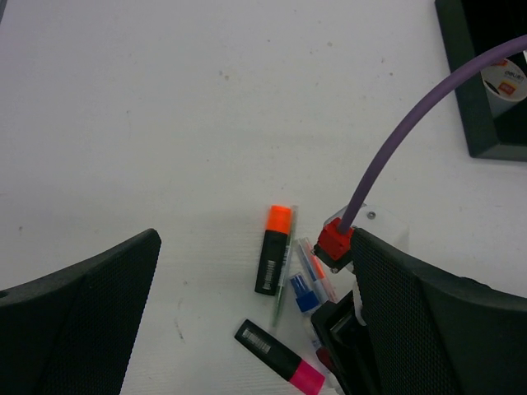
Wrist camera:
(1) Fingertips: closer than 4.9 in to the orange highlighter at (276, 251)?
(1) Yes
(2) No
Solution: 2
